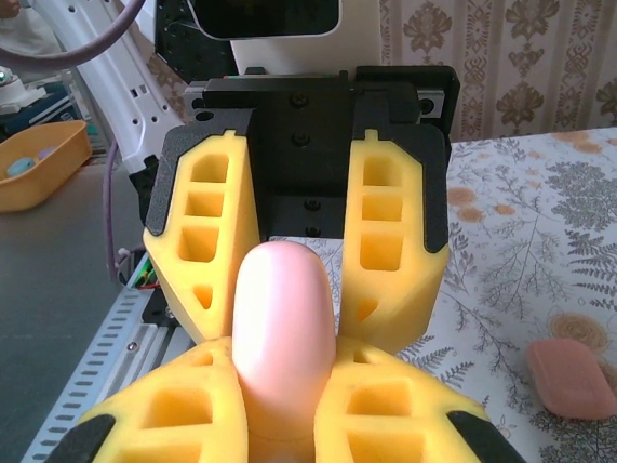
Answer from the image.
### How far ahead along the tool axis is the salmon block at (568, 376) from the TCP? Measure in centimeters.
14.6 cm from the fingertips.

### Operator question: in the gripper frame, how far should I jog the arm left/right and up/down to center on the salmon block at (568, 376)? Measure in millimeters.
You'd move 210 mm right and 166 mm down.

